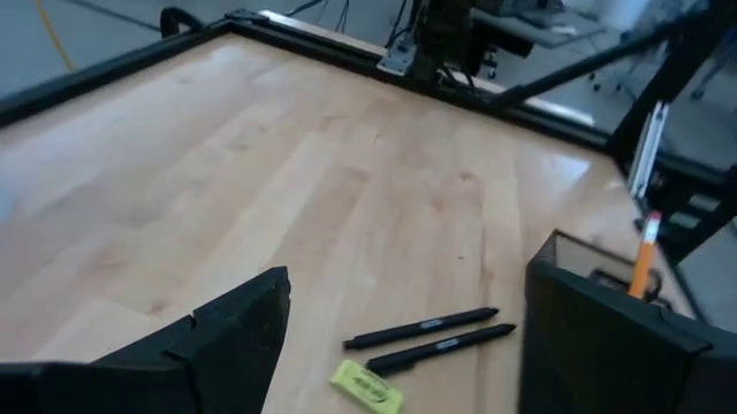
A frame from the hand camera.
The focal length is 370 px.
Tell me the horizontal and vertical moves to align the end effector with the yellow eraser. 2.2 centimeters left, then 14.1 centimeters down.
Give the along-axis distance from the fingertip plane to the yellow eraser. About 10.3 centimeters.
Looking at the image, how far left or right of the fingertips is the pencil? 16.6 centimeters right.
